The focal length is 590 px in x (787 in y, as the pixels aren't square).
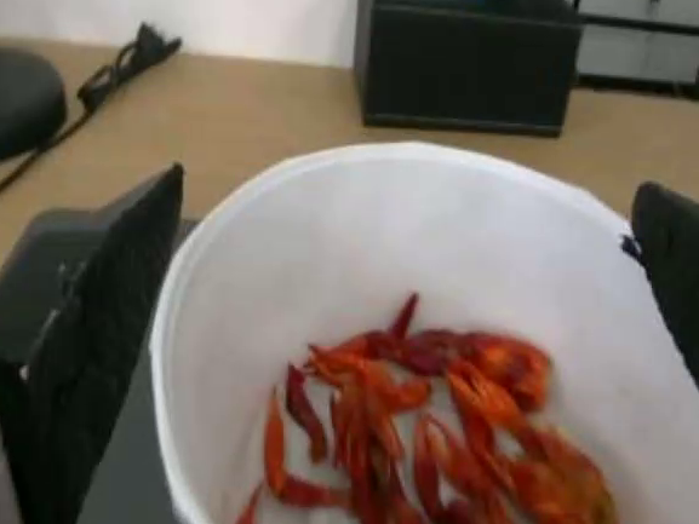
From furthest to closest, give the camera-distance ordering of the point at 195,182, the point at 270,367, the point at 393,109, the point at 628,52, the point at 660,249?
the point at 628,52 → the point at 393,109 → the point at 195,182 → the point at 270,367 → the point at 660,249

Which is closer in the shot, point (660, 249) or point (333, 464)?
point (660, 249)

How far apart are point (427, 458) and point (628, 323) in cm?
10.4

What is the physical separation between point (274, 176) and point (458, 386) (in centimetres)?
12.3

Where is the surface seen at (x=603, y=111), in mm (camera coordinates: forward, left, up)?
(651, -287, 127)

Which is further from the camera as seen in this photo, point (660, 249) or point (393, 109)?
point (393, 109)

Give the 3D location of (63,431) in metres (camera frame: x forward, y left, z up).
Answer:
(0.092, 0.043, -0.019)

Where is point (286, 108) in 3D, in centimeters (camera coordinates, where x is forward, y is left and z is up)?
(60.0, 6.4, 11.9)

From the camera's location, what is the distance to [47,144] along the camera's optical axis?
0.495 meters

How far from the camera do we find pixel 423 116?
57.3 cm

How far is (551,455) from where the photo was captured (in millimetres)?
267

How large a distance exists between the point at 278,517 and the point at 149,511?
0.063 meters

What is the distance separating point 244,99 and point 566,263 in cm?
39.7

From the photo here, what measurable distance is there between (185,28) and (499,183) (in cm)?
47.2

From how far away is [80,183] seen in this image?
18.18 inches

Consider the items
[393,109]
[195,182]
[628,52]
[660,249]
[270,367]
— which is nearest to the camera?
[660,249]

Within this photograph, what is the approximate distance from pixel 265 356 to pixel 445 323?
10.1cm

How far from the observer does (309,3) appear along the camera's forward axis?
66.0 centimetres

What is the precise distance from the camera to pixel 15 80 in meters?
0.510

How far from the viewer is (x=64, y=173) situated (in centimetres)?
46.8

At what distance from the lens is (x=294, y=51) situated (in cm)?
68.1

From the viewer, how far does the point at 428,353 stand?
0.312 metres
